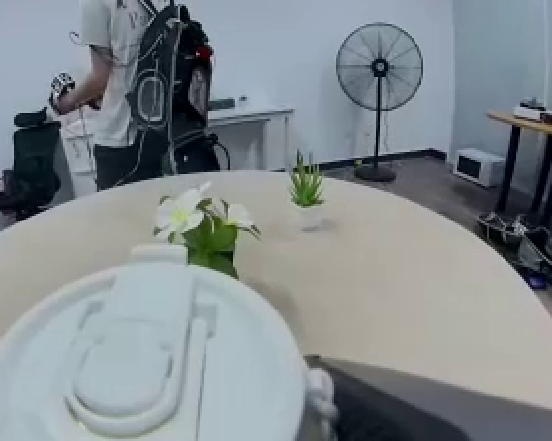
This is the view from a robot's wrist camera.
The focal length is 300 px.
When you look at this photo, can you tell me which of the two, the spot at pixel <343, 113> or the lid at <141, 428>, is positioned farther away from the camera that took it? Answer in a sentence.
Depth comparison of the spot at pixel <343, 113> and the lid at <141, 428>: the farther is the spot at pixel <343, 113>.
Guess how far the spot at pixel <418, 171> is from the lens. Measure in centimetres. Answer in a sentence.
The range from the camera to the spot at pixel <418, 171> is 327 cm.
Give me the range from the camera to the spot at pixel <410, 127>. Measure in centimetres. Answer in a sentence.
Looking through the camera, the spot at pixel <410, 127> is about 346 cm away.
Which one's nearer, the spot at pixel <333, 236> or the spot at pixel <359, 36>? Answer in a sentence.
Of the spot at pixel <333, 236> and the spot at pixel <359, 36>, the shallower in depth is the spot at pixel <333, 236>.
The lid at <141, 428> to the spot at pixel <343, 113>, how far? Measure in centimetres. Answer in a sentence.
A straight line from the lid at <141, 428> to the spot at pixel <343, 113> would be 328 cm long.
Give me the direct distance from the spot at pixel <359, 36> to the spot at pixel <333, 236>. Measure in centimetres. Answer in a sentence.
A string stretched from the spot at pixel <359, 36> to the spot at pixel <333, 236> would measure 276 cm.
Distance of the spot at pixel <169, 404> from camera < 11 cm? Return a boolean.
true
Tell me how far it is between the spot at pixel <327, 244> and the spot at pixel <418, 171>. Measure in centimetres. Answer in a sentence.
Between the spot at pixel <327, 244> and the spot at pixel <418, 171>, the distance is 316 cm.
